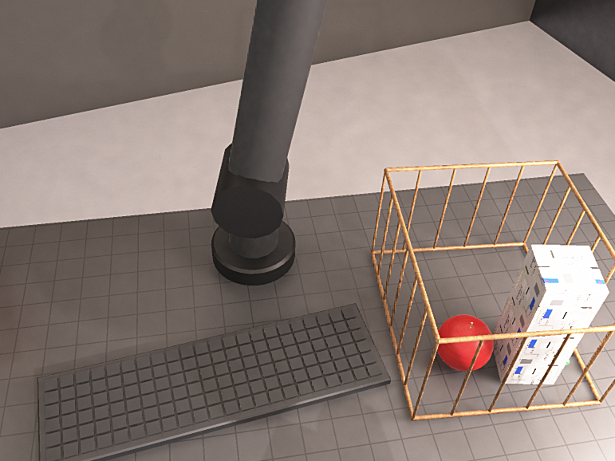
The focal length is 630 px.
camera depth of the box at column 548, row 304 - 71.0 cm.
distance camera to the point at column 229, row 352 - 83.1 cm.
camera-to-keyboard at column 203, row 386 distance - 79.5 cm.
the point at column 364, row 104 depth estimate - 284.7 cm.
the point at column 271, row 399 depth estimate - 78.6 cm.
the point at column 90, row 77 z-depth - 263.6 cm.
